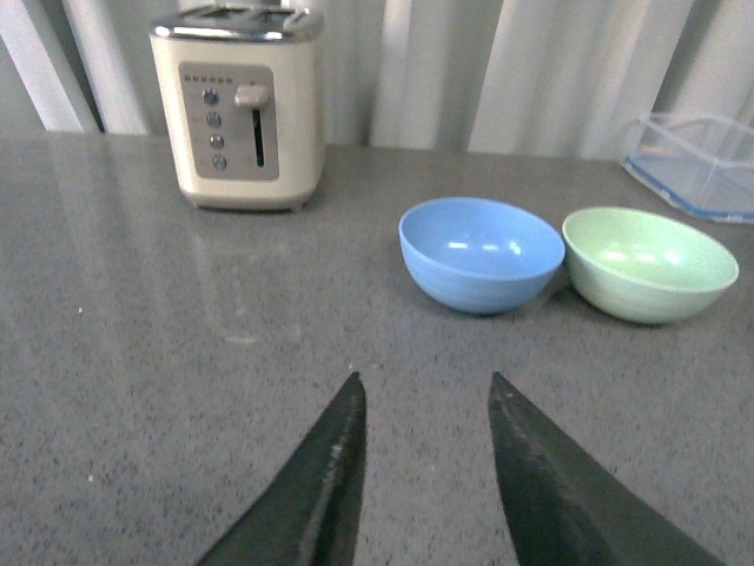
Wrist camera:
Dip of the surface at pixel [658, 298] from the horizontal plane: 69 deg
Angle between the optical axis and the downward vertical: 57 deg
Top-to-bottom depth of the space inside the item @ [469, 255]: 4.4 cm
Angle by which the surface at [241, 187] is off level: 88 deg
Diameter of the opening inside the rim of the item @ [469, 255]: 12.8 cm
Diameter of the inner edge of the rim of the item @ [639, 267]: 12.7 cm
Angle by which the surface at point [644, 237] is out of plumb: 28 deg
